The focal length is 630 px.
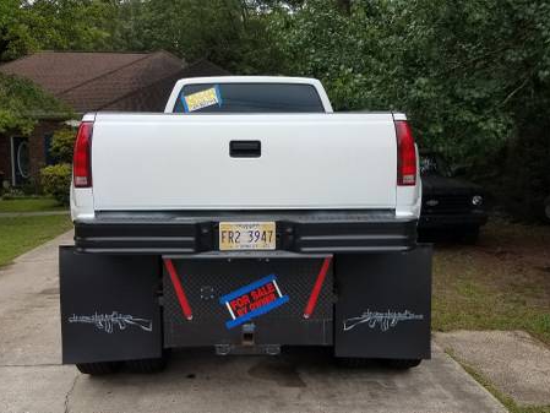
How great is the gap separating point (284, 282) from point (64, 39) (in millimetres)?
15391

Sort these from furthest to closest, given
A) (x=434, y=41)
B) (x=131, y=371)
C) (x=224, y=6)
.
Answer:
(x=224, y=6) > (x=434, y=41) > (x=131, y=371)

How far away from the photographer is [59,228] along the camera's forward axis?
44.3ft

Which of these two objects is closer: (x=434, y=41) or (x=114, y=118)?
(x=114, y=118)

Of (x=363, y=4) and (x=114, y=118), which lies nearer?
(x=114, y=118)

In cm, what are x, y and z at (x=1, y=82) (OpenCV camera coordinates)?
(-639, -289, 1465)

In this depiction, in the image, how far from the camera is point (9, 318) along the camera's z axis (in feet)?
21.1

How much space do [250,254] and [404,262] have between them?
1.13 meters

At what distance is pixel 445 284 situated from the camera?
8.10 metres

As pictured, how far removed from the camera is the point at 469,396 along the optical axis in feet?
14.3

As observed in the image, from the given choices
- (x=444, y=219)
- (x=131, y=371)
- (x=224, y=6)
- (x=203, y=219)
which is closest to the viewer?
(x=203, y=219)

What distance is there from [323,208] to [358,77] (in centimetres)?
530

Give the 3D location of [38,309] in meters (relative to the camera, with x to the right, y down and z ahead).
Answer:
(-2.57, 1.12, 6.82)

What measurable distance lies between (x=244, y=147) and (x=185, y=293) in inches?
39.9

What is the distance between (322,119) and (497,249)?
7.97 metres

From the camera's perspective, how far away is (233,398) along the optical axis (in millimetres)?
4320

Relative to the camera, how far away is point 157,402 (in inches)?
167

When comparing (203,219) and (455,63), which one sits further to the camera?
(455,63)

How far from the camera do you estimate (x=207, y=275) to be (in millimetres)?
4029

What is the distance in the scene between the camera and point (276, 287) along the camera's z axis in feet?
13.4

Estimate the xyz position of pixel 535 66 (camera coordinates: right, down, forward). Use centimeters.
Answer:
(327, -175, 796)

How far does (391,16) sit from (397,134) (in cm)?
577

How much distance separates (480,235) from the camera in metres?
12.4
